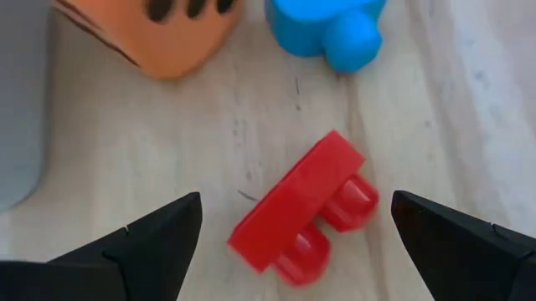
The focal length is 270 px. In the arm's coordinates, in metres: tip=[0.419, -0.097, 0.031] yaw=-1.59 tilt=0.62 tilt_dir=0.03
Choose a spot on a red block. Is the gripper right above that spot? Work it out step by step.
Red block: pixel (306, 212)
Where the gripper would land: (294, 201)
Offset right in the image ≈ 0.005 m
Offset up in the image ≈ -0.005 m
Image right, in the arm's axes = (cos(yaw), sin(yaw)) = (cos(-1.59), sin(-1.59)) = (-0.019, -1.000)
Image up, in the arm's axes = (-sin(yaw), cos(yaw)) = (1.000, -0.019)
Move = offset right * image right + offset up * image up = 0.005 * (-0.019, -1.000) + (-0.005) * (1.000, -0.019) = (-0.005, -0.005) m
New position = tip + move = (0.419, -0.097) + (-0.005, -0.005) = (0.414, -0.102) m
Distance to move = sqrt((-0.005)^2 + (-0.005)^2) = 0.007 m
Lined up (within 0.02 m)? 0.007 < 0.02, so yes
